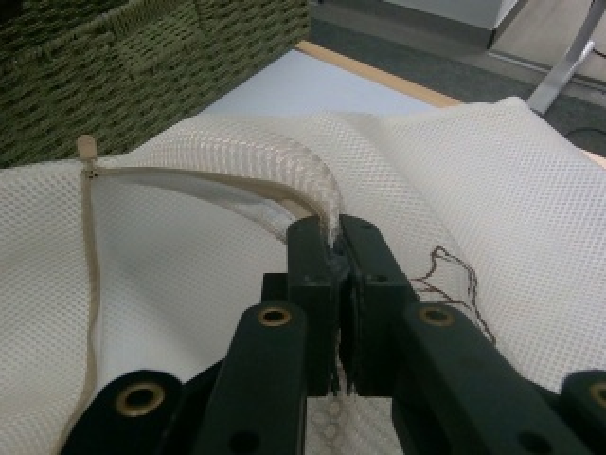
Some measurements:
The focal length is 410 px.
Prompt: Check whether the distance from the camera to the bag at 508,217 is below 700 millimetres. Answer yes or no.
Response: yes

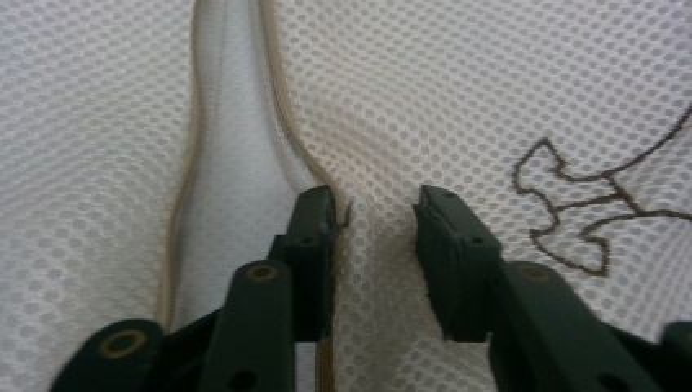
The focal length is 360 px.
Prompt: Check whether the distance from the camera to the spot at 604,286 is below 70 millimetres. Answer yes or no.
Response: no

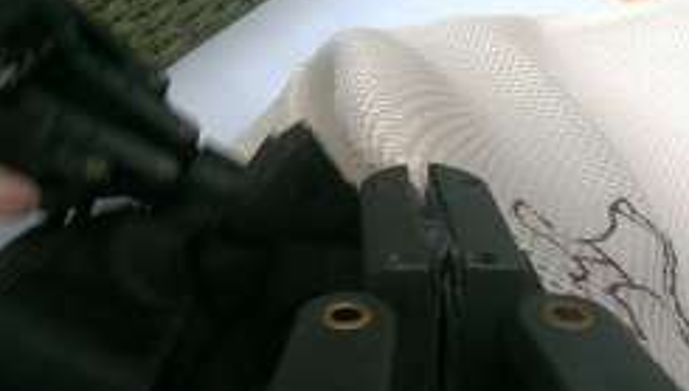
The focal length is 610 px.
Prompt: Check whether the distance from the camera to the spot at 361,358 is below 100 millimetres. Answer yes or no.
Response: yes

